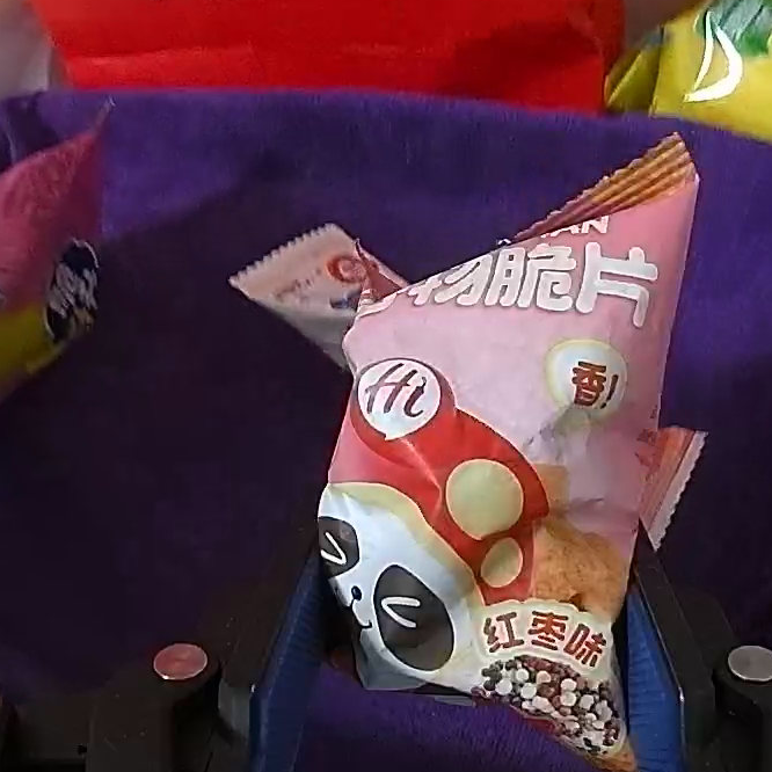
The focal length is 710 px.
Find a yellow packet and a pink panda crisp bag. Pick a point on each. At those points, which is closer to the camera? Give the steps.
Yellow packet: at (744, 55), depth: about 21.0 cm
Pink panda crisp bag: at (512, 438), depth: about 9.0 cm
Compare the depths: 9.0 < 21.0
Closer to the camera: pink panda crisp bag
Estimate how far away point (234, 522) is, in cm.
17.6
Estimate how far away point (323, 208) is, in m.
0.239
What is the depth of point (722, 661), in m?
0.075
